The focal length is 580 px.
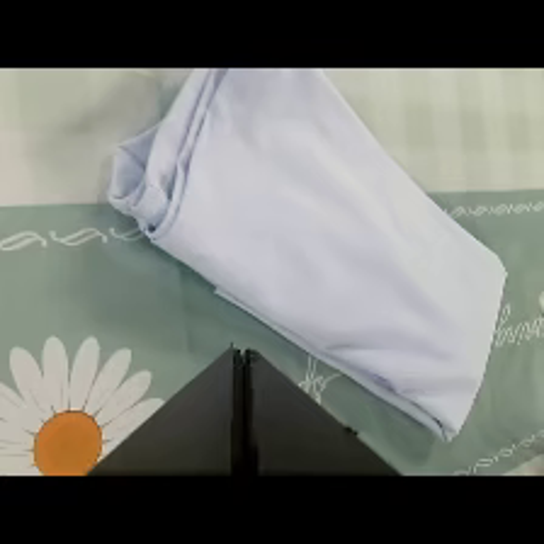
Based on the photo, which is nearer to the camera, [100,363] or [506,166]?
[100,363]

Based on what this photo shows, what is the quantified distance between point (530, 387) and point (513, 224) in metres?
0.16

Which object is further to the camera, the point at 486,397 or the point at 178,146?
the point at 486,397

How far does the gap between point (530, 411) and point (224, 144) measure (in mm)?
404

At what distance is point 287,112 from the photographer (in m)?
0.41

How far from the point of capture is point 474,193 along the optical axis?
1.746 feet

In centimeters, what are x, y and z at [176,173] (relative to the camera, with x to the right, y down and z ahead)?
(-4.7, -6.6, 35.6)

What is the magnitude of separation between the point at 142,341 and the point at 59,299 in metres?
0.05

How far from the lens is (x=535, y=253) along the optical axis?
0.58 m

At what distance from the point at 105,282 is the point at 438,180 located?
1.021 feet

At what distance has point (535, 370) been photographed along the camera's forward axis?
22.61 inches

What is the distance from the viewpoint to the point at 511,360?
0.55 m

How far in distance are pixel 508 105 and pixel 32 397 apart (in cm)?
51.0

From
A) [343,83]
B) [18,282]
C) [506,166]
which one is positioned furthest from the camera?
[506,166]

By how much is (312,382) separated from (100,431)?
0.506 feet

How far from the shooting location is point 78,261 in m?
0.32

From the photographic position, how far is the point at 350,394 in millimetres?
433

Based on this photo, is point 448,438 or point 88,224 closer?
point 88,224

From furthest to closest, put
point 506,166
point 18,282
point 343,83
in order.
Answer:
point 506,166, point 343,83, point 18,282

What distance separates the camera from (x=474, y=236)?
528mm

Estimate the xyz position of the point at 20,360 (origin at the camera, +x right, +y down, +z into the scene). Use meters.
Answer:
(-0.121, 0.041, 0.303)

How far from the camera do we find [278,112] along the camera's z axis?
407 mm

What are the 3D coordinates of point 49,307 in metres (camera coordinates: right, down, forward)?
(-0.109, 0.014, 0.313)
